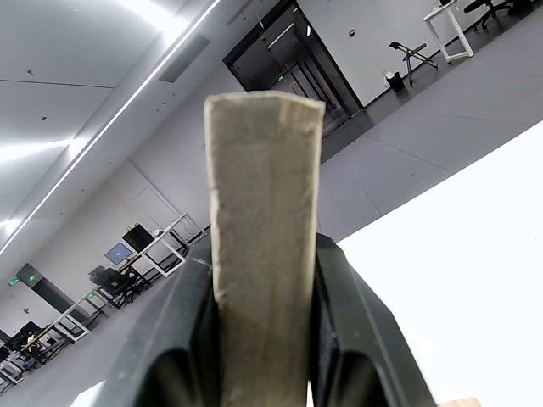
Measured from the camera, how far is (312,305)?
0.065 metres

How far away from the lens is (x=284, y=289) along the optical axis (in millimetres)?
62

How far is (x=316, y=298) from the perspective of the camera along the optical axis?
0.062m

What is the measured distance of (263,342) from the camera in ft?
0.209

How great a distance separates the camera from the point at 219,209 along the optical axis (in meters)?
0.061

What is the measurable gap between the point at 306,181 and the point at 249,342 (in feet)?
0.139

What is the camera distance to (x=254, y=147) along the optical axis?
0.059 m

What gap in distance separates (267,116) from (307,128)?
0.033ft

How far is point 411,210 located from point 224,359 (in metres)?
0.420

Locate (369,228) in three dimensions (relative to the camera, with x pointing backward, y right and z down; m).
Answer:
(-0.443, 0.171, 0.017)

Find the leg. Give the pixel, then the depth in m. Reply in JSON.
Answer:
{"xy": [264, 255], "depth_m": 0.061}

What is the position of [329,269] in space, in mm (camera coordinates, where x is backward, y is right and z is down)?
(-66, 15, 13)

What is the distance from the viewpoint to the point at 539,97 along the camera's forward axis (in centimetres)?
171.3

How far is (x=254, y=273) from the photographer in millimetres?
61

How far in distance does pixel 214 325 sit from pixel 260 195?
0.033m
